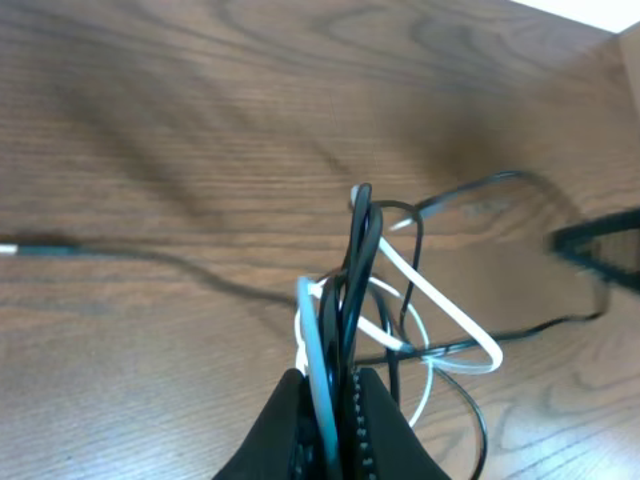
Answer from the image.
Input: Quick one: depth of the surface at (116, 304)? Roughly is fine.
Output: around 30 centimeters
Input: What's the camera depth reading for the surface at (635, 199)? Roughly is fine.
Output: around 72 centimeters
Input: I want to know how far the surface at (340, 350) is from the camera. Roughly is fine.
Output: around 9 centimeters
